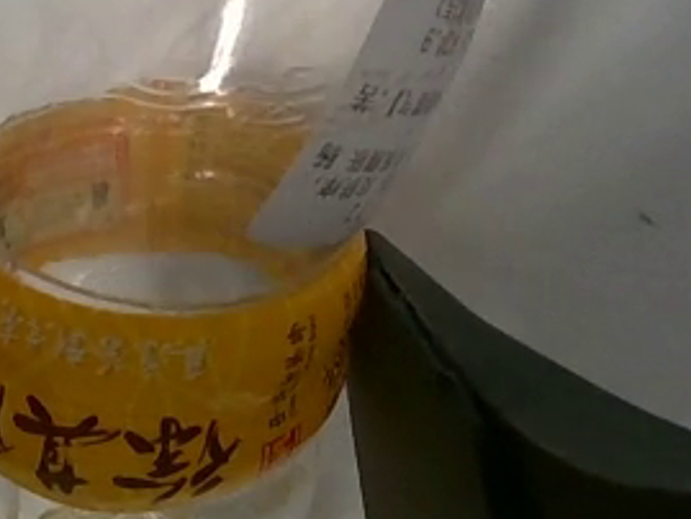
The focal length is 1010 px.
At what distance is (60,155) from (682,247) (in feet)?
0.315

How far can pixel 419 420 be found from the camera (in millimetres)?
107

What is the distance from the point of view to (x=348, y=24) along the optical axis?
0.153 metres

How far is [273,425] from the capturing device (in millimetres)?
122

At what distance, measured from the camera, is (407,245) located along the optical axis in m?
0.172

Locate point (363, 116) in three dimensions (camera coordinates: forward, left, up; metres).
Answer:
(0.118, -0.002, 0.017)

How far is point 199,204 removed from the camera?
0.387 feet

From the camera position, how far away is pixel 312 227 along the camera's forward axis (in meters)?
0.121

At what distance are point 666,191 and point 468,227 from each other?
0.030 meters

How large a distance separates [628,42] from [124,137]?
0.258 ft

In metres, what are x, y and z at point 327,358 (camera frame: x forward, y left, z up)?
(0.126, 0.003, -0.012)

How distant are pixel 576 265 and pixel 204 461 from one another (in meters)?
0.075

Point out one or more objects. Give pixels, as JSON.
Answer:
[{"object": "clear bottle", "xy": [196, 1]}]

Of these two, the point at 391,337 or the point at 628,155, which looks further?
the point at 628,155

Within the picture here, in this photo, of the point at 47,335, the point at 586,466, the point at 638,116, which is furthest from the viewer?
the point at 638,116

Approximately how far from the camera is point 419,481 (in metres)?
0.109

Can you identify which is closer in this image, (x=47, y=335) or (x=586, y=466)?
(x=586, y=466)

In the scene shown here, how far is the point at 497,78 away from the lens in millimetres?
159
